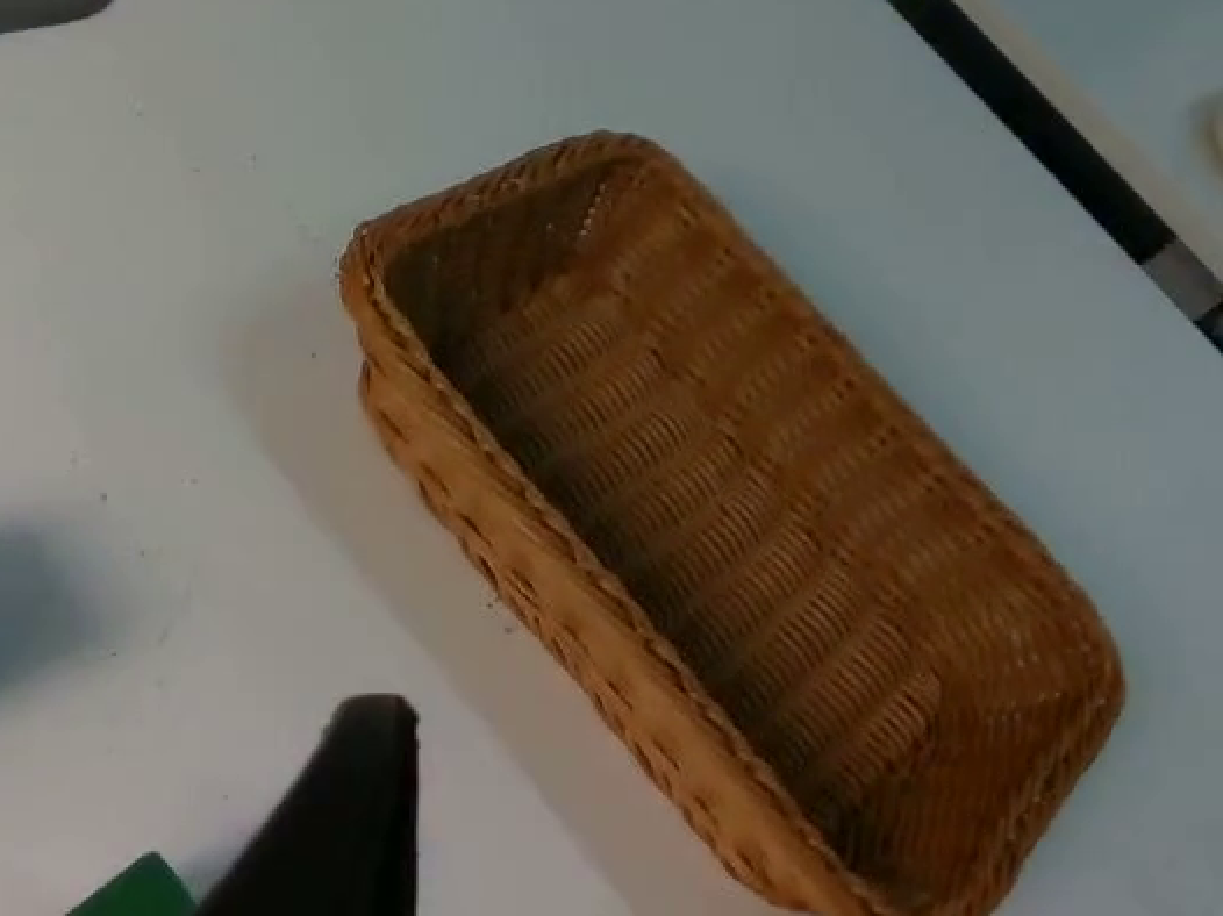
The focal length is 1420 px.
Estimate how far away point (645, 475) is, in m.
0.58
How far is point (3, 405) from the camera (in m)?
0.48
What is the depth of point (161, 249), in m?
0.55
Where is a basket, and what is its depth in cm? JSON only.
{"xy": [868, 689], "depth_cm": 56.3}
